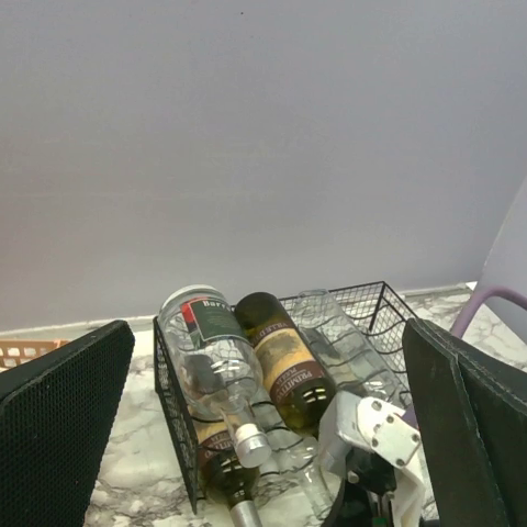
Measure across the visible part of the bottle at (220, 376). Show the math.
Real size ≈ 8.7 cm
Endpoints: (183, 393), (256, 361)
Size in the image = √((256 - 183)² + (393 - 361)²) = 80 px
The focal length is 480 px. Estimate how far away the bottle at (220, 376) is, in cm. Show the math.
Depth = focal length · real size / size in the image = 480 · 8.7 / 80 = 52.2 cm
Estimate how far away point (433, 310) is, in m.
0.989
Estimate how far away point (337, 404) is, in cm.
25.3
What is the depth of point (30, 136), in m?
0.601
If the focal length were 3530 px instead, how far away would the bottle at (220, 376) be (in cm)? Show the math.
Depth = focal length · real size / size in the image = 3530 · 8.7 / 80 = 383.9 cm
